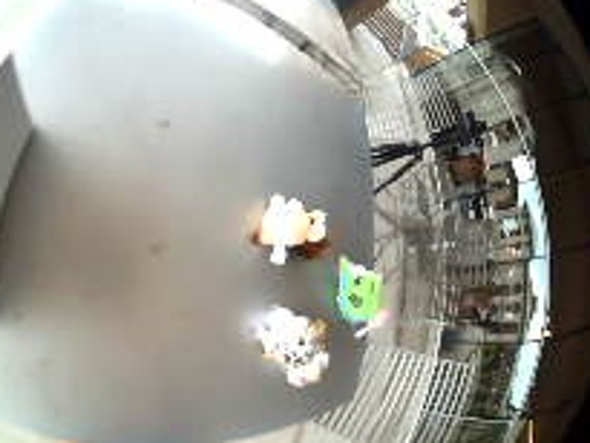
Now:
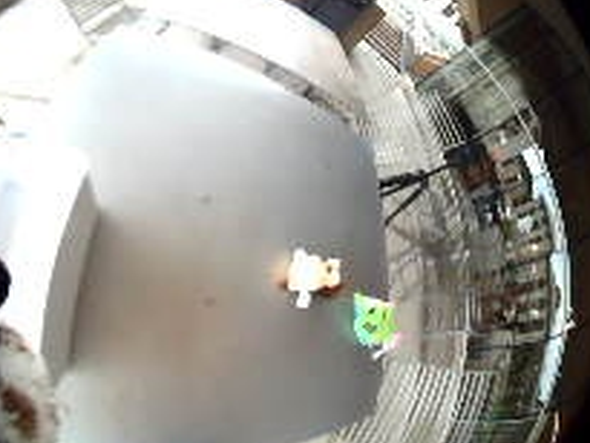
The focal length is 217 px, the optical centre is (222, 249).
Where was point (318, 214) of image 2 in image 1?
[301, 164]
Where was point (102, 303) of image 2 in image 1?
[27, 242]
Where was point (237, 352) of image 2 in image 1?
[194, 315]
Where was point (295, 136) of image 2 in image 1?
[282, 79]
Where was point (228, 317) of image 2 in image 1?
[185, 271]
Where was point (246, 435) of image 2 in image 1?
[203, 417]
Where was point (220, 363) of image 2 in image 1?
[172, 328]
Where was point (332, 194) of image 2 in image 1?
[318, 147]
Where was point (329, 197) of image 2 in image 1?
[315, 149]
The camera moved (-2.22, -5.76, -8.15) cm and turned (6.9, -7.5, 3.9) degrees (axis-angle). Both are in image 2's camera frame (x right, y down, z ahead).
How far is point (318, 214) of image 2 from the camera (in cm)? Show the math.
In image 1: (301, 164)
Lens distortion: too large to triangulate
Depth by eye: about 51.5 cm
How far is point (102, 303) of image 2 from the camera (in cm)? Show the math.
In image 1: (27, 242)
Lens distortion: too large to triangulate
Depth by eye: about 34.4 cm
